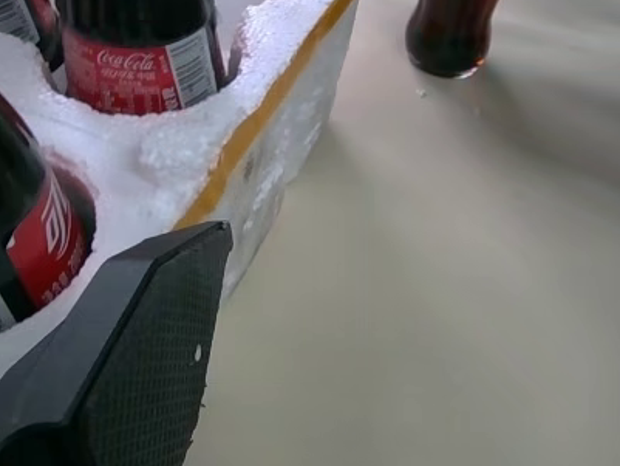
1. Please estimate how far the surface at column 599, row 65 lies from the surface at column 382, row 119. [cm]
approximately 17.7 centimetres
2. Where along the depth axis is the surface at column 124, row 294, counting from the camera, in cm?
approximately 7.4 centimetres
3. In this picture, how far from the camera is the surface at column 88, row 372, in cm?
approximately 6.4 centimetres
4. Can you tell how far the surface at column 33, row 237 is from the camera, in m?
approximately 0.163 metres
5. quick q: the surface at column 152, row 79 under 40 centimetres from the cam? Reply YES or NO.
YES
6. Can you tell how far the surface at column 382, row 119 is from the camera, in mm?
approximately 346 millimetres
